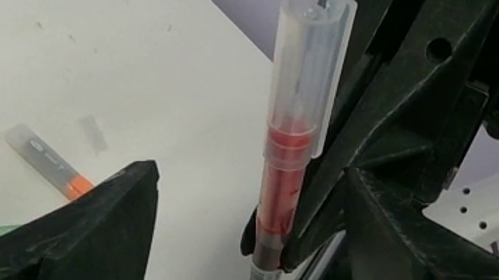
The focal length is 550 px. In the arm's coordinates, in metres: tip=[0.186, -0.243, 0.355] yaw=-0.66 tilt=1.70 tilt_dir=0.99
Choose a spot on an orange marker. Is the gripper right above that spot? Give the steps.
Orange marker: pixel (44, 160)
Spot straight below the gripper: below the picture
Gap right in the picture ≈ -0.030 m
Gap up in the picture ≈ 0.243 m
Picture right, in the arm's axes = (cos(yaw), sin(yaw)) = (cos(-0.66), sin(-0.66)) = (0.790, -0.613)
Picture up, in the arm's axes = (-sin(yaw), cos(yaw)) = (0.613, 0.790)
Move = gap right × picture right + gap up × picture up = -0.030 × (0.790, -0.613) + 0.243 × (0.613, 0.790) = (0.125, 0.210) m
New position = tip + move = (0.186, -0.243) + (0.125, 0.210) = (0.311, -0.033) m
Length of the move = √(0.125² + 0.210²) = 0.244 m
Lined up (within 0.02 m)? 0.244 ≥ 0.02, so no
